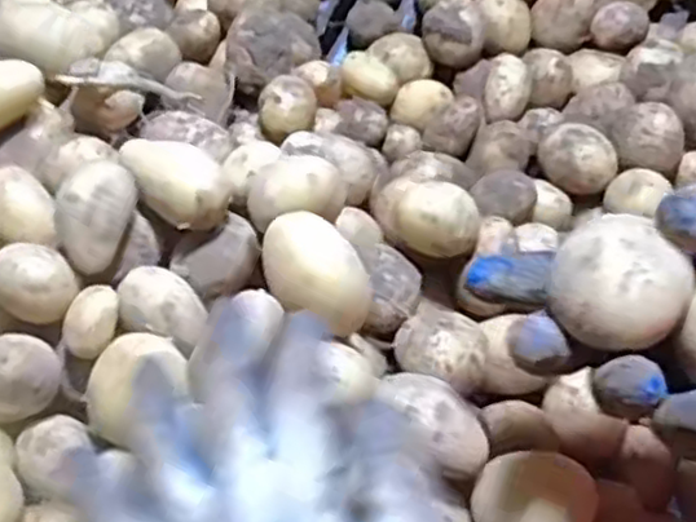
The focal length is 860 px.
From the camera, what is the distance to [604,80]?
59.3cm

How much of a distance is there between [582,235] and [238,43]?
27.4cm

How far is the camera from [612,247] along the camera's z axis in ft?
1.043

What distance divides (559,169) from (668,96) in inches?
3.46

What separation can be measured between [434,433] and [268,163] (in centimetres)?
16.2

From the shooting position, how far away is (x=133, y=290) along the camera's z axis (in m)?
0.421

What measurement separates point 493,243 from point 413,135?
11.2 cm

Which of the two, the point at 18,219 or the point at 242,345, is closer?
the point at 242,345

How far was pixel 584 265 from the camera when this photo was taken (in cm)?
32.3

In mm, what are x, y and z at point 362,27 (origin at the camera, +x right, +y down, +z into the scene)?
(10, -165, 598)

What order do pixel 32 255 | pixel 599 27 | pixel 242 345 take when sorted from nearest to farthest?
pixel 242 345 < pixel 32 255 < pixel 599 27

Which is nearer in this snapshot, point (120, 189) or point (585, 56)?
point (120, 189)

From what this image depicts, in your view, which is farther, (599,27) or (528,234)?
(599,27)

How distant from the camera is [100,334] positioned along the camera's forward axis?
409 millimetres

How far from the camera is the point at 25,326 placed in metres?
0.418

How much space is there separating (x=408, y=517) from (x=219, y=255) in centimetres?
17.9

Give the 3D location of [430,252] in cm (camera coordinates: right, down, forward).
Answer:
(4.4, -0.5, 46.6)

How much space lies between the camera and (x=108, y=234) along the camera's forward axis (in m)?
0.412

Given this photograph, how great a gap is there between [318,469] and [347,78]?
32.6cm

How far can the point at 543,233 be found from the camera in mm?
503

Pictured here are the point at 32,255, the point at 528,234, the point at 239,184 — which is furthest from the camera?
the point at 528,234

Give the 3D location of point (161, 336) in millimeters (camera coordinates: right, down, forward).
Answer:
(-91, 36, 418)

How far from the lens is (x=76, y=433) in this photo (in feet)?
1.372
